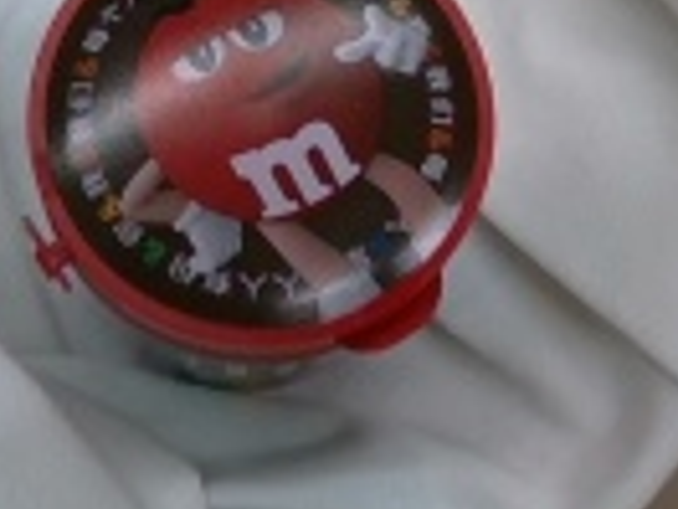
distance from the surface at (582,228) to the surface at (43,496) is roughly 11.6 centimeters
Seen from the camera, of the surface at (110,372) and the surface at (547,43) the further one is the surface at (547,43).
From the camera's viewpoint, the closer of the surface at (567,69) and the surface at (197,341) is the surface at (197,341).
